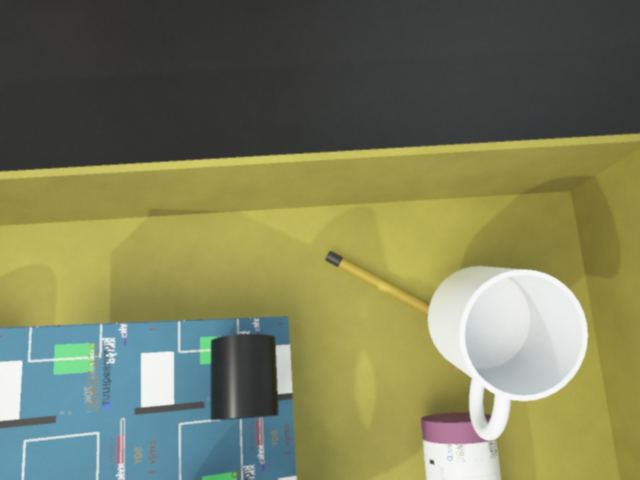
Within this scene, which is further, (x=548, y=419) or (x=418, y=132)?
(x=418, y=132)

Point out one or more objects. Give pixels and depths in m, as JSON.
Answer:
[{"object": "mug", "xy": [507, 336], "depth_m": 0.398}]

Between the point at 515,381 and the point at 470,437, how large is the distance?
0.054 m

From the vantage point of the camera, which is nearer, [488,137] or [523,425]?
[523,425]

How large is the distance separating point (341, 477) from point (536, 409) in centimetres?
17.2

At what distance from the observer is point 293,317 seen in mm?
442

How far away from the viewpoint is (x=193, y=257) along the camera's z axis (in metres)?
0.453

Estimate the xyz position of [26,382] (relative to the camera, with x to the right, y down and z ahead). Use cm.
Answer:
(-18.5, 9.0, 32.2)

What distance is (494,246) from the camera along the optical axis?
45.4 cm

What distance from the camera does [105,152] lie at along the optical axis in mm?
476

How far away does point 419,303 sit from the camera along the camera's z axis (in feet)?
1.424

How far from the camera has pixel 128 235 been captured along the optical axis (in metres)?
0.457

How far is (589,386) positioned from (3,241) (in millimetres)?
525

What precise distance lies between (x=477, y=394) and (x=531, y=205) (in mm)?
185

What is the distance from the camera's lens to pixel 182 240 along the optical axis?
0.456 metres

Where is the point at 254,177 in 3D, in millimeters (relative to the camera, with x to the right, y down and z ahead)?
(-48, -46, 374)

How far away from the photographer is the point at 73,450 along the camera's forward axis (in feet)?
1.060
